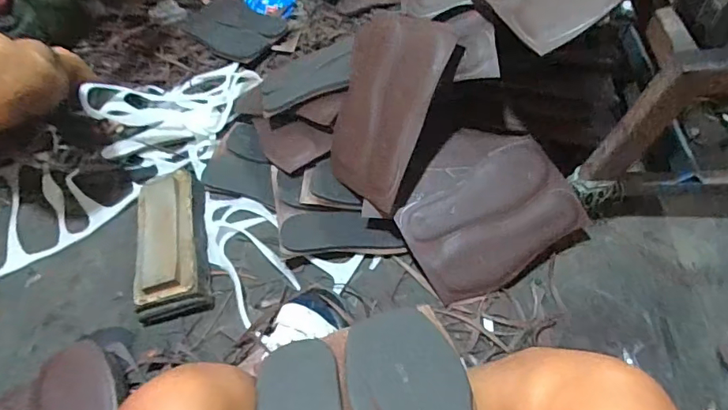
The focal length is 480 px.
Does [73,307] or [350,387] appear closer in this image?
[350,387]

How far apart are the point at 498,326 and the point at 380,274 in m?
0.18

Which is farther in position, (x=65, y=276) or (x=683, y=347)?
(x=65, y=276)

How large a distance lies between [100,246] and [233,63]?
463 millimetres

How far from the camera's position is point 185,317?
27.68 inches

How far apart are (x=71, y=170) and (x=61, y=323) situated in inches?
11.83

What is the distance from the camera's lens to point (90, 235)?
0.80 m

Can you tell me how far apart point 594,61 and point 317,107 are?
0.45 meters

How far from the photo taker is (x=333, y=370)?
384mm

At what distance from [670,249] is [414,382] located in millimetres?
546

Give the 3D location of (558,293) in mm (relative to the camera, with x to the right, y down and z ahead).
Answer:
(276, 125, 681)

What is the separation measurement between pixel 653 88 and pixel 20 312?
3.030 ft

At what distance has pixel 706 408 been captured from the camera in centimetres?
57.1

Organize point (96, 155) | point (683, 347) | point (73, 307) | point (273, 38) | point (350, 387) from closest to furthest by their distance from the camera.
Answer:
point (350, 387)
point (683, 347)
point (73, 307)
point (96, 155)
point (273, 38)

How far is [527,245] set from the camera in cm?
67.1

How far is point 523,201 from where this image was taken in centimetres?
66.9

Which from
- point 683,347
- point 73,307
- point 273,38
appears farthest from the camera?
point 273,38

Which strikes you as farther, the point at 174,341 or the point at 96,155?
the point at 96,155

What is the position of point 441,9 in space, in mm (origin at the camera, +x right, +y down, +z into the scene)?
(109, -271, 669)

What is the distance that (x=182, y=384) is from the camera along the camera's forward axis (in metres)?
0.34

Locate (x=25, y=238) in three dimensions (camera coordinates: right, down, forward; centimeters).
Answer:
(-56.5, 5.7, 82.2)

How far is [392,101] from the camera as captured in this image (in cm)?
69.7

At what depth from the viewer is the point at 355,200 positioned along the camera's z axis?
0.74m
